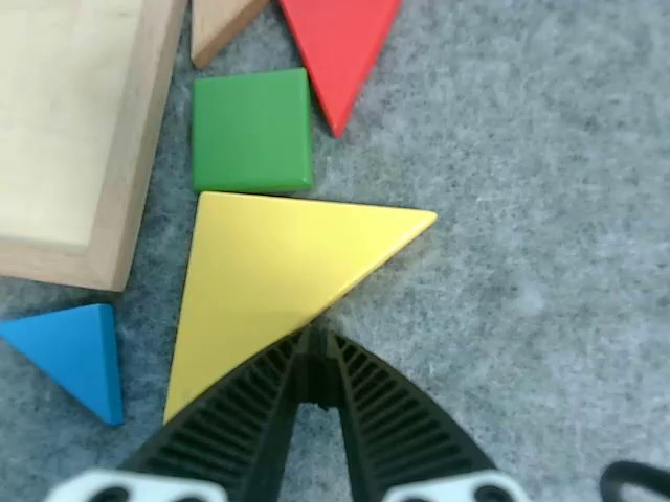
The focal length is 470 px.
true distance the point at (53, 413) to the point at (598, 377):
157 mm
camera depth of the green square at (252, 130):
139 mm
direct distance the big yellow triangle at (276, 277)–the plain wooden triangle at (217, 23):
82 mm
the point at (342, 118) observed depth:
139 mm
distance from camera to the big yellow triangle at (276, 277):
129 mm
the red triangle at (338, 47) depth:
141 mm
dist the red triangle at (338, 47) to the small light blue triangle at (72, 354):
118 mm
